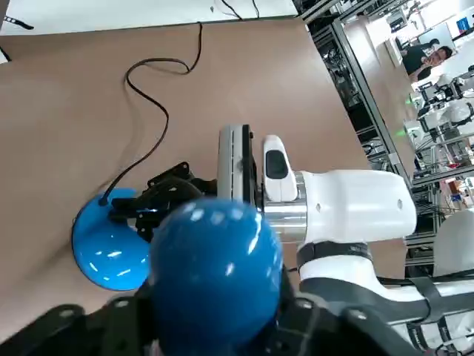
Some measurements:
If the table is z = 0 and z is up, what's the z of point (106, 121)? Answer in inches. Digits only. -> 0.0
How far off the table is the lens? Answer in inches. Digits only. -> 15.4
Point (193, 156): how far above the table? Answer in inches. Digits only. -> 0.0
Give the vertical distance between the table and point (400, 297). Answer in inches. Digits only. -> 11.0
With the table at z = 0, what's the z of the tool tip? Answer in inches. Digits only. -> 10.7
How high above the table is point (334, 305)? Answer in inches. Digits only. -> 9.0
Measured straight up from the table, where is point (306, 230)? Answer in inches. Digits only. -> 9.1
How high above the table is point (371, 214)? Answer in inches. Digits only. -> 11.4
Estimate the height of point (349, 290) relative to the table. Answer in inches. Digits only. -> 9.6
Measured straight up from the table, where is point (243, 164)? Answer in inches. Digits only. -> 8.8
